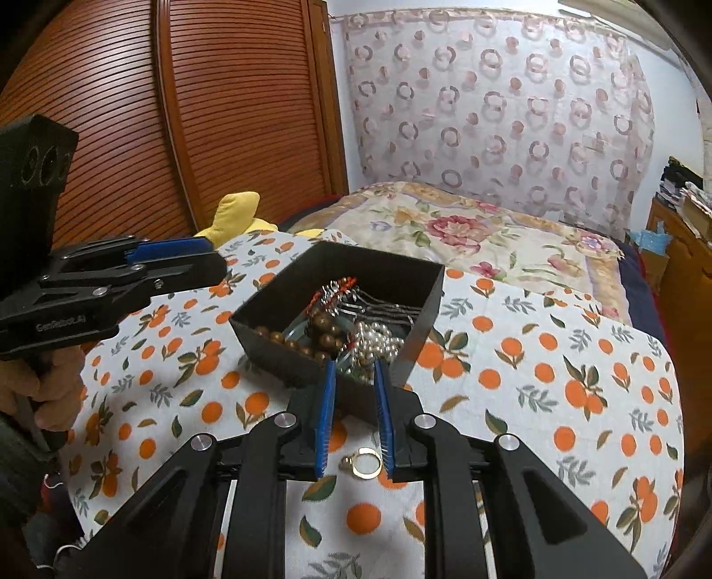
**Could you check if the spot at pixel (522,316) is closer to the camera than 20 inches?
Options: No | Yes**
Yes

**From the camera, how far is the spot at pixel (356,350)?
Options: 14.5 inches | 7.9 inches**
7.9 inches

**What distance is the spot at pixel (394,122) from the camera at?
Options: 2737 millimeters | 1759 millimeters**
1759 millimeters

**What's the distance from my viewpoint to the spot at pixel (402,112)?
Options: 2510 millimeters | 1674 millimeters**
1674 millimeters

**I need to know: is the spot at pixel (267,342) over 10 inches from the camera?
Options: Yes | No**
No

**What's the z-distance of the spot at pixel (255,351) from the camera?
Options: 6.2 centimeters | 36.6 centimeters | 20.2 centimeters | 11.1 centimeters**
20.2 centimeters

